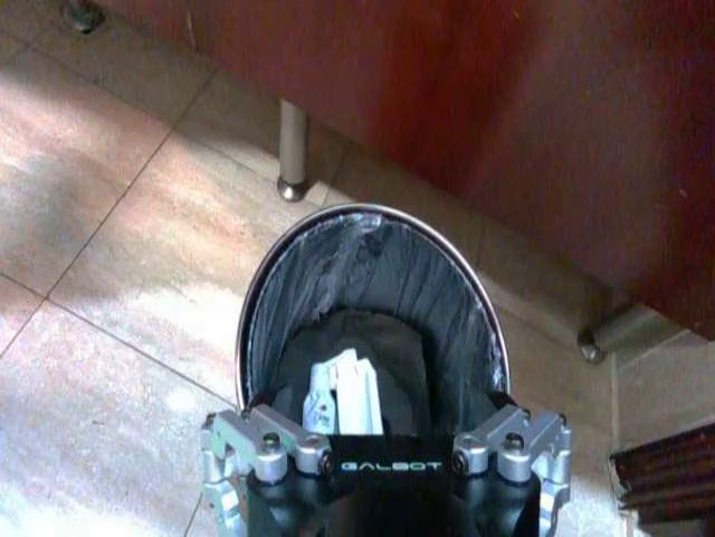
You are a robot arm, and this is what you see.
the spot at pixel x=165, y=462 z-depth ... 47 cm
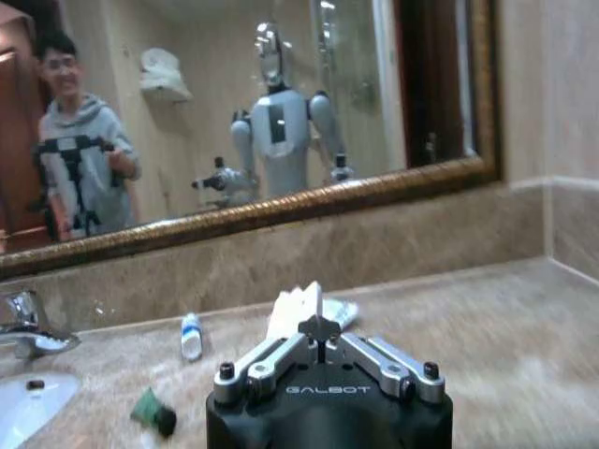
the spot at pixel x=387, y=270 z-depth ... 66 cm
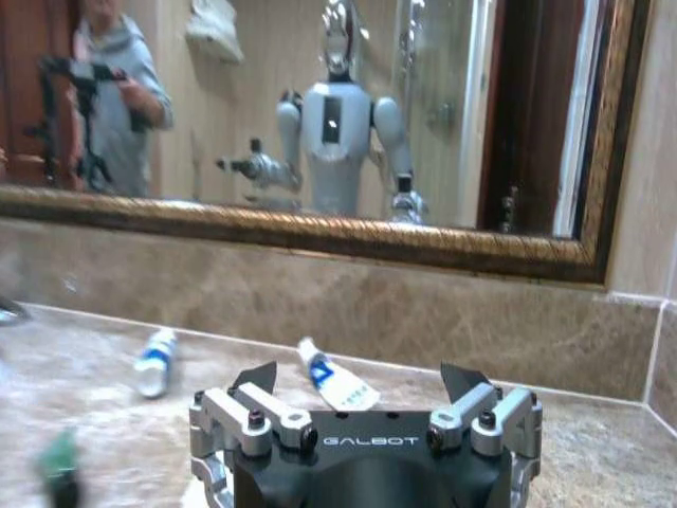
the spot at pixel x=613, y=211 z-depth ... 49 cm
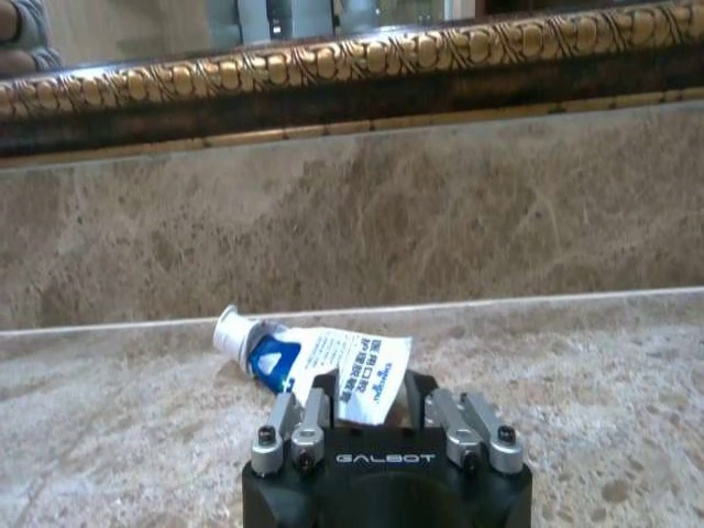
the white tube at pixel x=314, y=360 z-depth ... 25 cm
